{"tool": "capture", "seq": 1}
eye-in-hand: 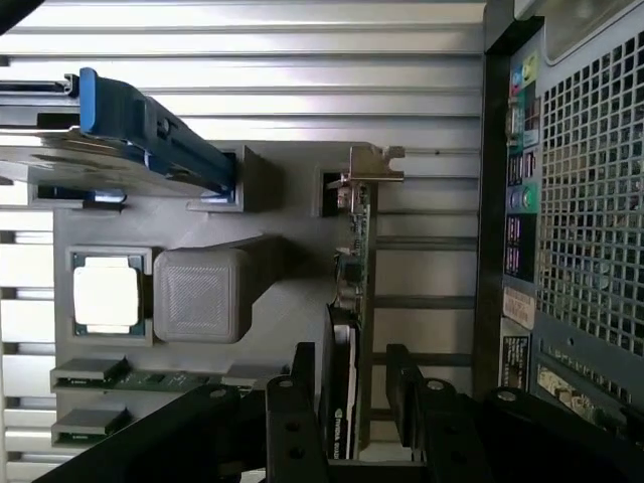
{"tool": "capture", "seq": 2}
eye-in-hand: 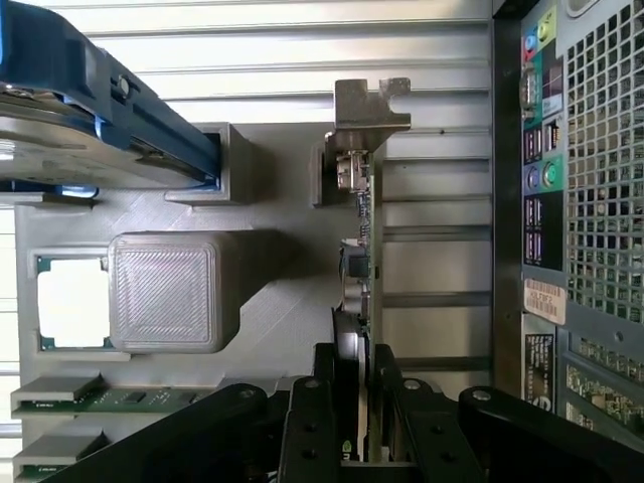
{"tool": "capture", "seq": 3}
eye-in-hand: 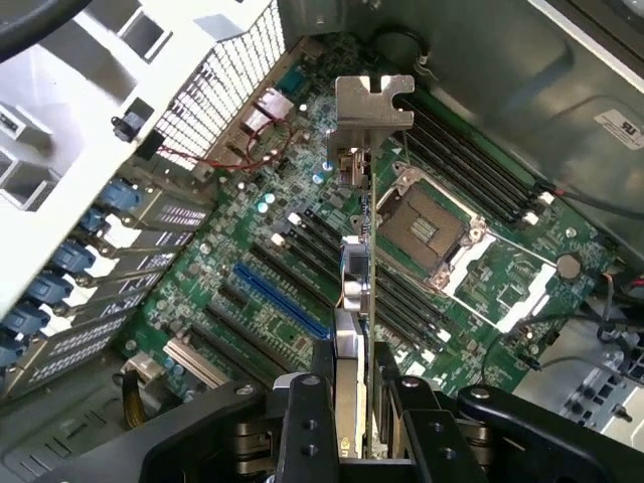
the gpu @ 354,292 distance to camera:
15.2 centimeters.
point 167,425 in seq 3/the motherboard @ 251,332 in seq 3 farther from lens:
The motherboard @ 251,332 in seq 3.
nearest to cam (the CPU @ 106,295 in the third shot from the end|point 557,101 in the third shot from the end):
Point 557,101 in the third shot from the end.
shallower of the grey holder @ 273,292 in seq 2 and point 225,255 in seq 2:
Point 225,255 in seq 2.
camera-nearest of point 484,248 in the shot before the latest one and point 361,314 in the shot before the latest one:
Point 361,314 in the shot before the latest one.
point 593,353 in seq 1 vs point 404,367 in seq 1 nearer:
Point 404,367 in seq 1.
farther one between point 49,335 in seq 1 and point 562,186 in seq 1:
Point 49,335 in seq 1.
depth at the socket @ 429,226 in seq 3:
32.2 centimeters.
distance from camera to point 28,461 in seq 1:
28.8 centimeters.
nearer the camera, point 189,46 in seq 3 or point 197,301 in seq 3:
Point 189,46 in seq 3.
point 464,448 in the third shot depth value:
7.6 centimeters.
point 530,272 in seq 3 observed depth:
32.2 centimeters.
